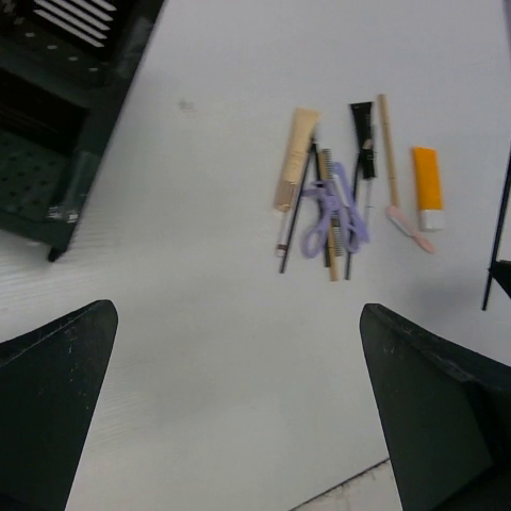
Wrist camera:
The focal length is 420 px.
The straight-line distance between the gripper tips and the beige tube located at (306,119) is 375 millimeters.
